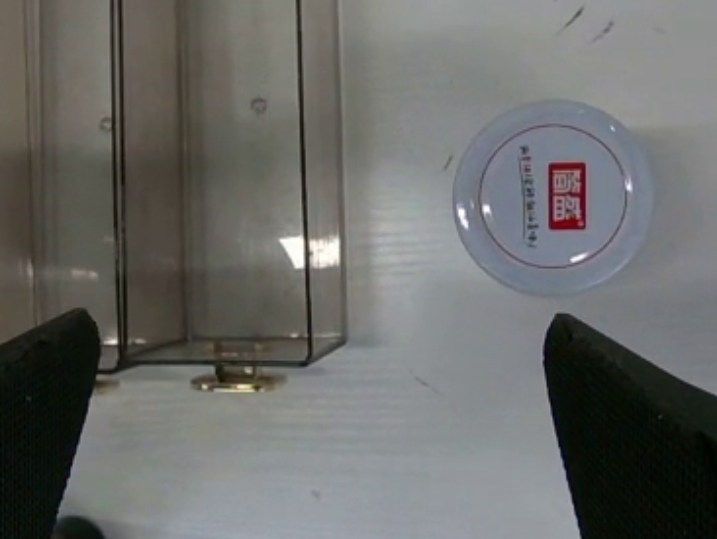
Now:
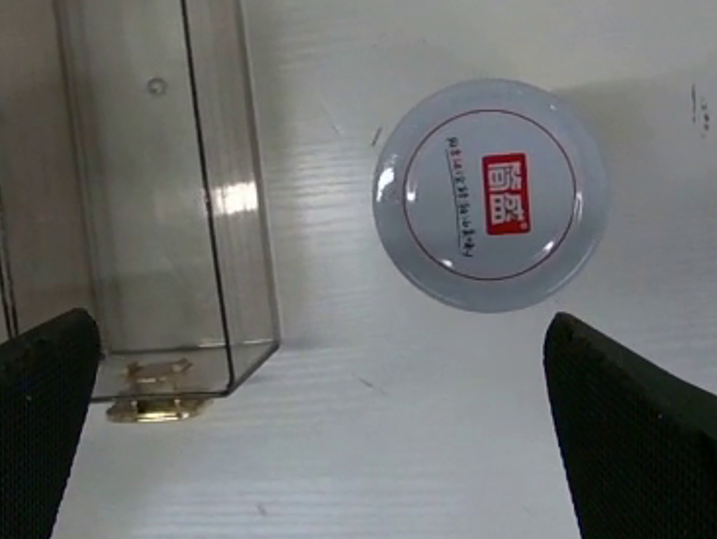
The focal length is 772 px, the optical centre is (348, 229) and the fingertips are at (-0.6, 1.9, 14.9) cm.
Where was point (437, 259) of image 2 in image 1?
[505, 248]
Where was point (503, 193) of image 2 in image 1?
[565, 195]
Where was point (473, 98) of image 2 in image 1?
[542, 115]
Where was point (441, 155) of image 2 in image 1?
[514, 160]
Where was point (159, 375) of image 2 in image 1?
[241, 351]
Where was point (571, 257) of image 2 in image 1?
[617, 255]
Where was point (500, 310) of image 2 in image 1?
[554, 296]
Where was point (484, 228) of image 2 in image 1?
[547, 223]
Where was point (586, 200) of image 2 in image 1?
[635, 207]
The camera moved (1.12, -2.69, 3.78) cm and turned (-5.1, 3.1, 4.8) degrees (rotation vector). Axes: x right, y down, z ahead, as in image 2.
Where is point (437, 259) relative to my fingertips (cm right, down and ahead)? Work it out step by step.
In image 1: (505, 248)
Lens distortion: small
Without the rotation = (505, 248) rotated by (5.1, -3.1, -4.8) degrees = (460, 168)
Parallax in y = 168 - 259 = -91 px
Pixels from centre = 168 - 229 = -61 px
Depth = (focal length × move down - pixels from centre × move ahead) / parallax = (772 × (-2.69) - (-61) × 3.78) / (-91) = (-2076.68 - (-230.58)) / (-91) = -1846.1 / (-91) = 20.3 cm
Right of the camera = (x - centre x) × depth / focal length = (437 - 348) × 20.3 / 772 = 2.3 cm
Down from the camera = (y - centre y) × depth / focal length = (259 - 229) × 20.3 / 772 = 0.8 cm
Offset = (right, down, depth) - fingertips = (2.3, 0.8, 20.3) - (-0.6, 1.9, 14.9) = (2.9, -1.1, 5.4) cm
Between the fingers? no
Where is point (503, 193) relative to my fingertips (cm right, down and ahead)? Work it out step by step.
In image 1: (565, 195)
Lens distortion: small
Without the rotation = (565, 195) rotated by (5.1, -3.1, -4.8) degrees = (516, 110)
Parallax in y = 110 - 193 = -83 px
Pixels from centre = 110 - 229 = -119 px
Depth = (focal length × move down - pixels from centre × move ahead) / parallax = (772 × (-2.69) - (-119) × 3.78) / (-83) = (-2076.68 - (-449.82)) / (-83) = -1626.86 / (-83) = 19.6 cm
Right of the camera = (x - centre x) × depth / focal length = (503 - 348) × 19.6 / 772 = 3.9 cm
Down from the camera = (y - centre y) × depth / focal length = (193 - 229) × 19.6 / 772 = -0.9 cm
Offset = (right, down, depth) - fingertips = (3.9, -0.9, 19.6) - (-0.6, 1.9, 14.9) = (4.5, -2.8, 4.7) cm
Between the fingers? no
